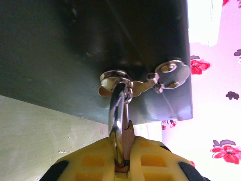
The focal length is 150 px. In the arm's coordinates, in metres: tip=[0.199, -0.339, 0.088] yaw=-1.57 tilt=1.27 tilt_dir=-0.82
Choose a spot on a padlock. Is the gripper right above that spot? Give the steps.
Padlock: pixel (117, 124)
Spot straight below the gripper: (42, 131)
Error right in the picture ≈ -0.035 m (as if seen from straight overhead; perspective puts the point's pixel right of the landing spot)
Error up in the picture ≈ 0.009 m
Picture right, in the arm's axes = (cos(yaw), sin(yaw)) = (cos(-1.57), sin(-1.57)) = (0.001, -1.000)
Picture up, in the arm's axes = (-sin(yaw), cos(yaw)) = (1.000, 0.001)
Move = error right × picture right + error up × picture up = -0.035 × (0.001, -1.000) + 0.009 × (1.000, 0.001) = (0.009, 0.035) m
Goal = tip + move = (0.199, -0.339) + (0.009, 0.035) = (0.208, -0.304) m
Length of the move = √(0.009² + 0.035²) = 0.036 m
Lined up (within 0.02 m)? 0.036 ≥ 0.02, so no
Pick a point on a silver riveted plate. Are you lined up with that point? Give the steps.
Silver riveted plate: pixel (171, 75)
Spot straight below the gripper: (42, 131)
Error right in the picture ≈ -0.028 m (as if seen from straight overhead; perspective puts the point's pixel right of the landing spot)
Error up in the picture ≈ 0.029 m
Picture right, in the arm's axes = (cos(yaw), sin(yaw)) = (cos(-1.57), sin(-1.57)) = (0.001, -1.000)
Picture up, in the arm's axes = (-sin(yaw), cos(yaw)) = (1.000, 0.001)
Move = error right × picture right + error up × picture up = -0.028 × (0.001, -1.000) + 0.029 × (1.000, 0.001) = (0.029, 0.028) m
Goal = tip + move = (0.199, -0.339) + (0.029, 0.028) = (0.228, -0.311) m
Length of the move = √(0.029² + 0.028²) = 0.040 m
Lined up (within 0.02 m)? 0.040 ≥ 0.02, so no
